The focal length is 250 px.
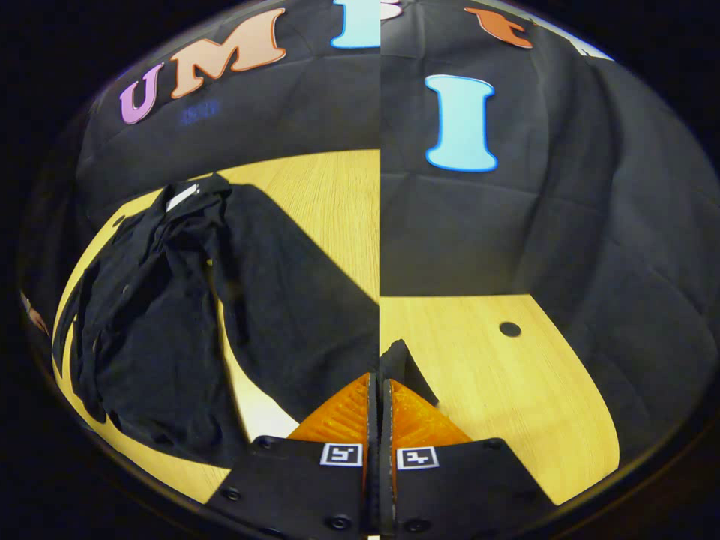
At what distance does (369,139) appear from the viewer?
0.507 meters

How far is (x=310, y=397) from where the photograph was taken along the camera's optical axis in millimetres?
138

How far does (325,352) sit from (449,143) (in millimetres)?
554

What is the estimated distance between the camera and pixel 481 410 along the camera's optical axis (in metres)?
0.278

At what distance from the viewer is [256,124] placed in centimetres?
51.4

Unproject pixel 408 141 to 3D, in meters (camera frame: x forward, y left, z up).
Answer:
(0.490, -0.104, 0.338)

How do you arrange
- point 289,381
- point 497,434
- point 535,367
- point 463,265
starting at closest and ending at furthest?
point 289,381, point 497,434, point 535,367, point 463,265

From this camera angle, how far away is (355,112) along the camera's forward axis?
47.7 cm

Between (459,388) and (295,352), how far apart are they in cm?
30.0

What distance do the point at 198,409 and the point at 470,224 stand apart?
62.1cm

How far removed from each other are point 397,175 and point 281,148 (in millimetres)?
308

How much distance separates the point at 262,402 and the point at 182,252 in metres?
0.200

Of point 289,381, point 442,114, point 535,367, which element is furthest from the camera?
point 442,114

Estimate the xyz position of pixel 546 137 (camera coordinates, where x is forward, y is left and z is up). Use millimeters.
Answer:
(405, -458, 405)

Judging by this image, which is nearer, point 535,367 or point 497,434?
point 497,434

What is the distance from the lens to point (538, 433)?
0.208 m

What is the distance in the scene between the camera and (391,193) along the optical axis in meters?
0.548

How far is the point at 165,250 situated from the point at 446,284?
0.606 metres

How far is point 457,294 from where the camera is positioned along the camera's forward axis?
626 mm

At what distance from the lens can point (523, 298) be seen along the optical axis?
0.552 m

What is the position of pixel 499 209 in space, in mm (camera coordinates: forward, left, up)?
(515, -333, 175)

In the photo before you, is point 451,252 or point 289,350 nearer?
point 289,350

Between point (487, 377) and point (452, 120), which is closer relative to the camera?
point (487, 377)
